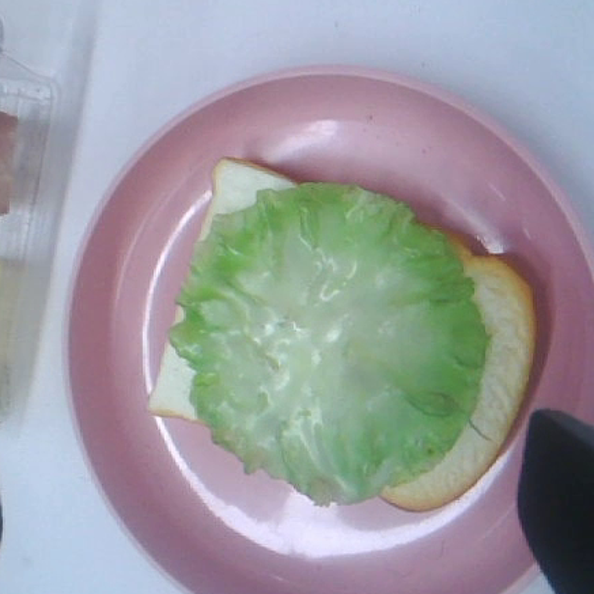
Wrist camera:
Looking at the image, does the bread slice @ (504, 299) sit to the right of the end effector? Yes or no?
Yes.
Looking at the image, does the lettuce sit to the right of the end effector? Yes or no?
Yes.
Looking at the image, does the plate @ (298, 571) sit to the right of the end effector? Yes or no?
Yes.
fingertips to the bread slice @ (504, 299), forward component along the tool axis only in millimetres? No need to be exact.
104 mm.
